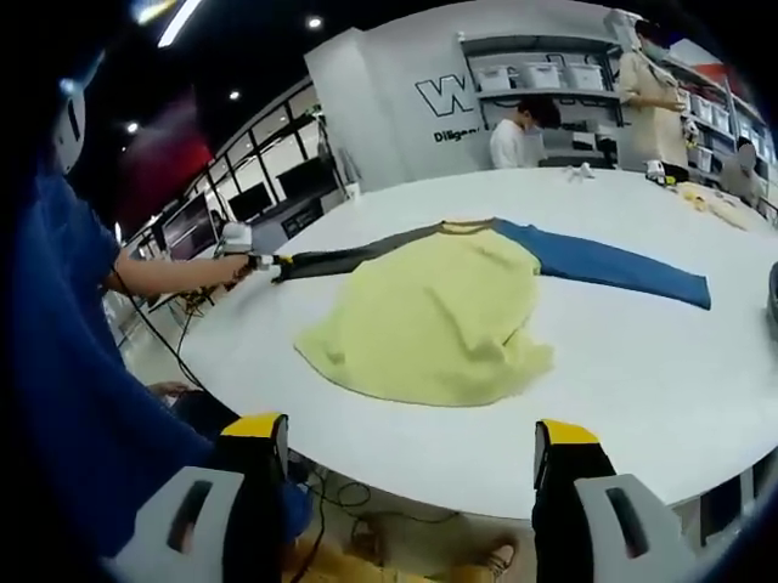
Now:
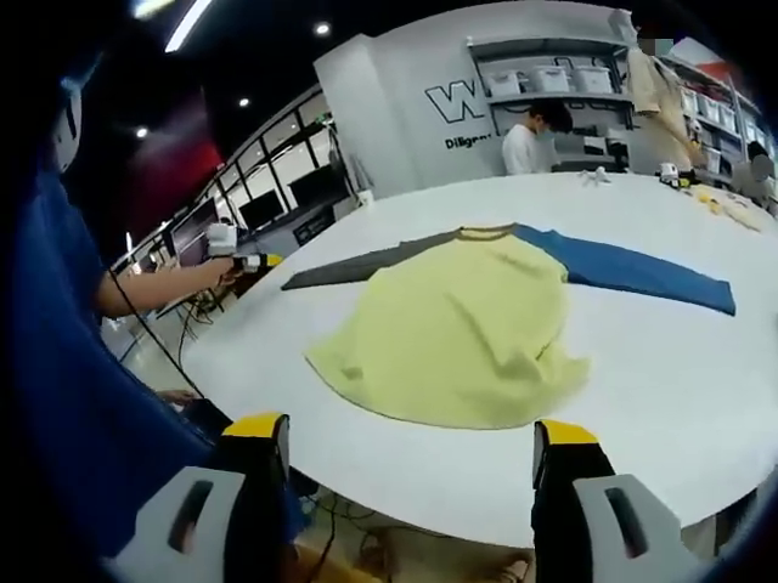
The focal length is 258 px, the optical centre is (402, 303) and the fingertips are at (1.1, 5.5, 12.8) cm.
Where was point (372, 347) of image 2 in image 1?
[355, 335]
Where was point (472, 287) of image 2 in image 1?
[449, 278]
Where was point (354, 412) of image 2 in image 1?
[338, 392]
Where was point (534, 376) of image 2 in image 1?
[499, 359]
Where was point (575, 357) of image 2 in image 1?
[539, 344]
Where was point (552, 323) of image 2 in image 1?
[520, 313]
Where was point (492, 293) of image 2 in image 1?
[467, 284]
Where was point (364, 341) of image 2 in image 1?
[348, 330]
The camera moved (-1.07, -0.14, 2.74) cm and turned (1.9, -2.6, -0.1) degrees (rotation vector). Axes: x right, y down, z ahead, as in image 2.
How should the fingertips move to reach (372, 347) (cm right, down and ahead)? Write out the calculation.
Same point in image 1: (355, 335)
Lens distortion: small
With the camera's turn undone = (355, 335) rotated by (-1.9, 2.6, 0.1) degrees = (367, 343)
Shift in x = 367 − 372 = -5 px, too small to triangulate
Estimated depth ≈ 31.6 cm
Right of the camera = (x − centre x) × depth / focal length = (372 − 402) × 31.6 / 258 = -3.7 cm
Down from the camera = (y − centre y) × depth / focal length = (347 − 303) × 31.6 / 258 = 5.4 cm
From the fingertips = (right, down, depth) − fingertips = (-3.7, 5.4, 31.6) − (1.1, 5.5, 12.8) = (-4.8, -0.1, 18.8) cm
Is that point where the fingertips would close? no
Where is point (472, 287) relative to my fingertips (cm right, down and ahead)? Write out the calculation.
Same point in image 1: (449, 278)
Lens distortion: too large to triangulate
Estimated depth ≈ 35.9 cm
Right of the camera ≈ 10.0 cm
Down from the camera ≈ -2.4 cm
From the fingertips = (right, down, depth) − fingertips = (10.0, -2.4, 35.9) − (1.1, 5.5, 12.8) = (8.9, -7.9, 23.1) cm
Is that point where the fingertips would close? no
